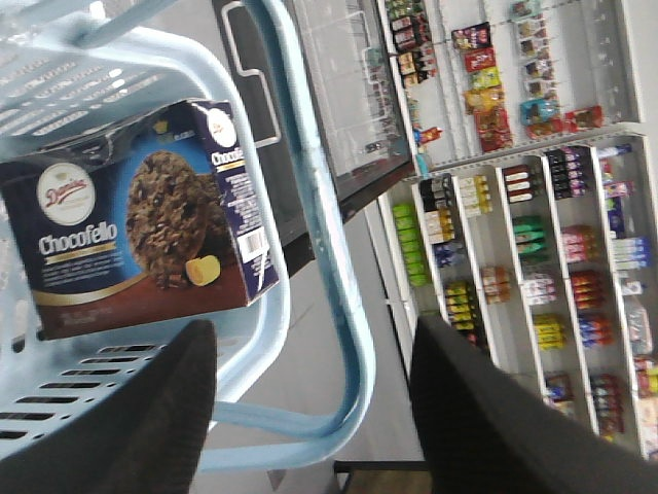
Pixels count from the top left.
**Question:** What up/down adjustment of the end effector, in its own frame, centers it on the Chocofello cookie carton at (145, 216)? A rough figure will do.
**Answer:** Move 0.04 meters down.

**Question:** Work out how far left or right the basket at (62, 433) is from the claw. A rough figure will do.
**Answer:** It comes to 0.04 meters to the left.

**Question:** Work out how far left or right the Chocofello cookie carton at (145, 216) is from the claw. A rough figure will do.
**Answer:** It comes to 0.10 meters to the left.

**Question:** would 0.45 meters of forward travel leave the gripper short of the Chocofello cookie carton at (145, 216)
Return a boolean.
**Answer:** false

